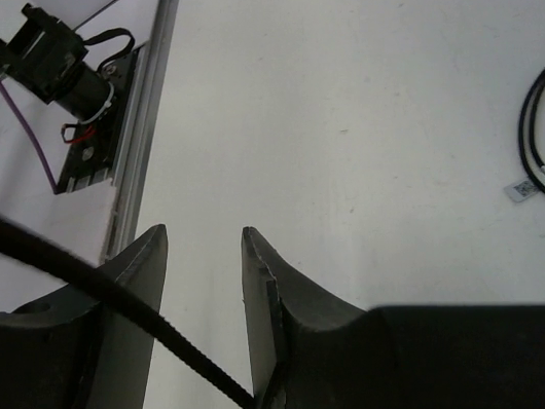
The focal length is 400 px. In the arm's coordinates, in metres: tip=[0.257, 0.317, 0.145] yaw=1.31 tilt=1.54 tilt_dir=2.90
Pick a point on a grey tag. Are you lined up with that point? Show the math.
Grey tag: pixel (520, 190)
Going straight down, the gripper lands at: (323, 332)
Gap right in the picture ≈ 0.122 m
Gap up in the picture ≈ 0.055 m
Picture right, in the arm's axes = (cos(yaw), sin(yaw)) = (cos(1.31), sin(1.31)) = (0.258, 0.966)
Picture up, in the arm's axes = (-sin(yaw), cos(yaw)) = (-0.966, 0.258)
Move = gap right × picture right + gap up × picture up = 0.122 × (0.258, 0.966) + 0.055 × (-0.966, 0.258) = (-0.022, 0.132) m
Target = tip + move = (0.257, 0.317) + (-0.022, 0.132) = (0.235, 0.449) m
Length of the move = √((-0.022)² + 0.132²) = 0.134 m
Lined up (within 0.02 m)? 0.134 ≥ 0.02, so no
